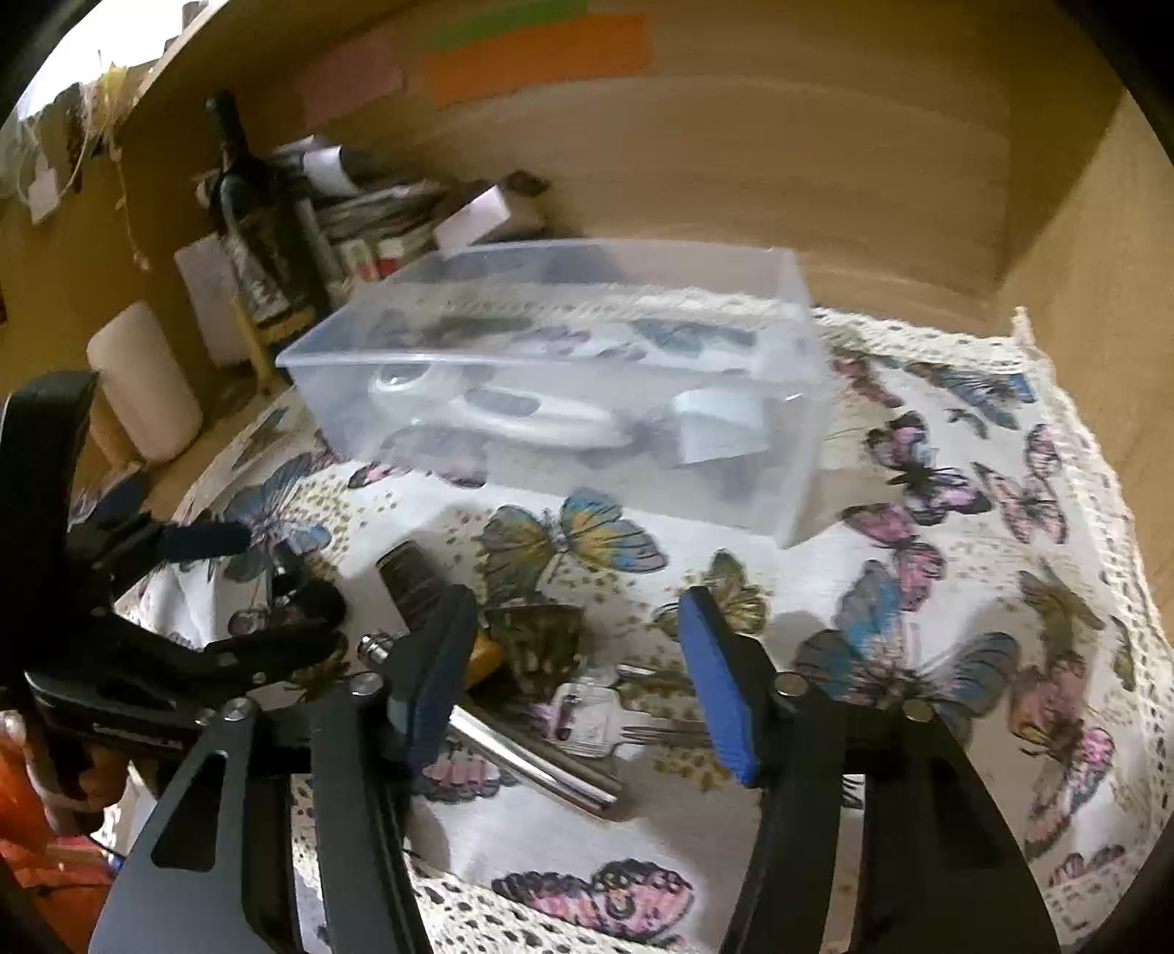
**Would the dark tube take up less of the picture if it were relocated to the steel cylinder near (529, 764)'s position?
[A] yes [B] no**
B

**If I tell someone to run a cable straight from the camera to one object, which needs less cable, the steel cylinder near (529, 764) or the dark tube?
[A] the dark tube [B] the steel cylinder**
B

